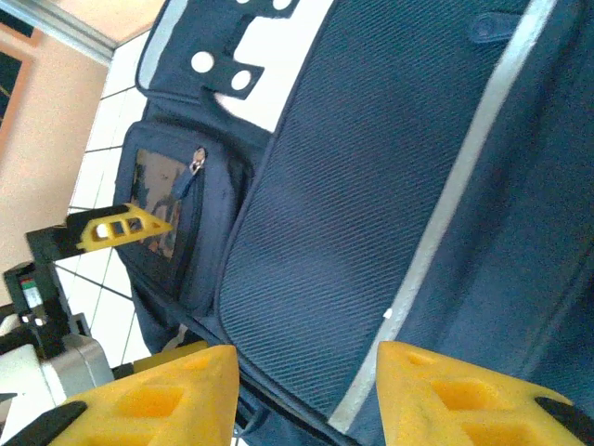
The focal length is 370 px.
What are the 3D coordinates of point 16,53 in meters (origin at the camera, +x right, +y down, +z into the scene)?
(-0.482, -0.298, 0.625)

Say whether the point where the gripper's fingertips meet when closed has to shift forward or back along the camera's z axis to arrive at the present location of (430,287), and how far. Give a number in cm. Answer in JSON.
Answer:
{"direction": "forward", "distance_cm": 5.1}

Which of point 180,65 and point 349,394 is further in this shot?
point 180,65

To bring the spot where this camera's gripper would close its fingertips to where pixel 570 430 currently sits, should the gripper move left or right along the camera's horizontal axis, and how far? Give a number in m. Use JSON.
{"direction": "right", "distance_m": 0.038}

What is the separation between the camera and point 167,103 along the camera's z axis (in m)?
0.288

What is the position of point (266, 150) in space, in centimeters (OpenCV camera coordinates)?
(-1.7, -4.4, 21.5)

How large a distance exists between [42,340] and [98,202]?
1.410 ft

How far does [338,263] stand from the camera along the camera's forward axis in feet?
0.558

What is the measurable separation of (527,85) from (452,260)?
0.070m

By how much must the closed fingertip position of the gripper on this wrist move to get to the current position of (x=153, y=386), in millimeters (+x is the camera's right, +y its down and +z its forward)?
(-30, -3, -23)

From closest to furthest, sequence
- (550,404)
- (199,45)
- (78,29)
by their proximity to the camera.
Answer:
1. (550,404)
2. (199,45)
3. (78,29)

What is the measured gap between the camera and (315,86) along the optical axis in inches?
8.00

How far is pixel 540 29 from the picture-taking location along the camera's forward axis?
0.136m

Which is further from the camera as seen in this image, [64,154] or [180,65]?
[64,154]

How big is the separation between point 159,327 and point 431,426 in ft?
1.083

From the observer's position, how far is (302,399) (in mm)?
171

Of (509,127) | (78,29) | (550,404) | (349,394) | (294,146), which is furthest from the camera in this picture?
(78,29)

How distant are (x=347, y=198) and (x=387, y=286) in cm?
4.5

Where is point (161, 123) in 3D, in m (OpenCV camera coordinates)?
(-0.113, -0.086, 0.304)

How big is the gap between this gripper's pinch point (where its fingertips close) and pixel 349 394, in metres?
0.080

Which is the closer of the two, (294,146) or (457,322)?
(457,322)

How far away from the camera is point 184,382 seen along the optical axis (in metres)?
0.071

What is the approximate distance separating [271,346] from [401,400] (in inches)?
4.84

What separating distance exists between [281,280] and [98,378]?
0.101 meters

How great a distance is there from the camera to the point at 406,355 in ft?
0.261

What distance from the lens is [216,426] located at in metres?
0.074

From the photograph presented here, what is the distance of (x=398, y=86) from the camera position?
16.9 cm
